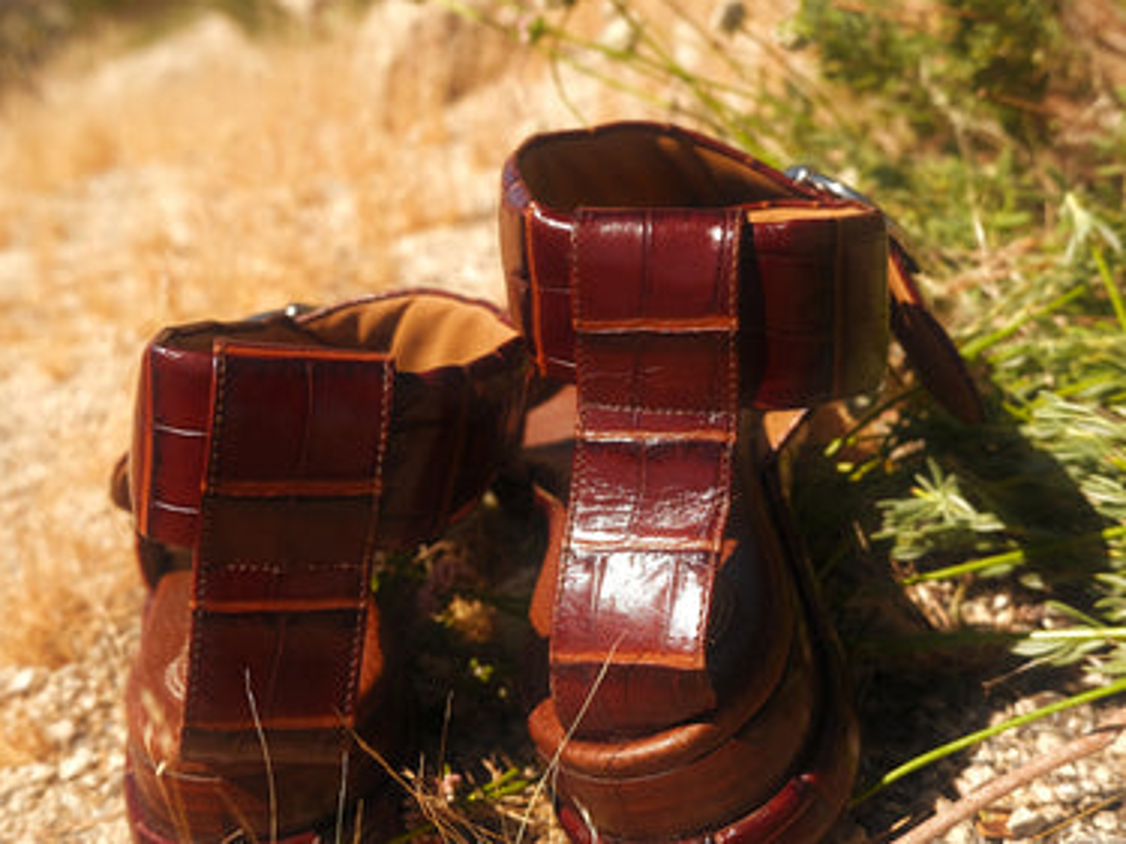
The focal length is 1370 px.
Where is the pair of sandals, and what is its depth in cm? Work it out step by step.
Position in the image: (623, 500)
Opposite edges: (130, 794), (905, 259)
Apparent size = sqrt((905 - 130)**2 + (794 - 259)**2) = 942 px
Real size ~ 21.0 cm
Depth = focal length * real size / apparent size = 1370 * 21.0 / 942 = 30.5 cm
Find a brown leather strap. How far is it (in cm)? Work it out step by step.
Position in the image: (647, 449)
Opposite edges: (617, 725), (671, 214)
Apparent size = sqrt((671 - 617)**2 + (725 - 214)**2) = 514 px
Real size ~ 11.1 cm
Depth = focal length * real size / apparent size = 1370 * 11.1 / 514 = 29.6 cm
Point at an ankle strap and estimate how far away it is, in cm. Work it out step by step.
Position in the image: (779, 259)
Opposite edges: (502, 175), (977, 391)
Apparent size = sqrt((977 - 502)**2 + (391 - 175)**2) = 522 px
Real size ~ 11.5 cm
Depth = focal length * real size / apparent size = 1370 * 11.5 / 522 = 30.2 cm
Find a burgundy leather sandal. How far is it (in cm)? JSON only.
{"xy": [695, 491], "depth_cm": 29.7}
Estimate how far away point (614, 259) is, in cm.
29.5
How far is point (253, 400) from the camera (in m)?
0.30
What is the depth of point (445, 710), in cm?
36.1
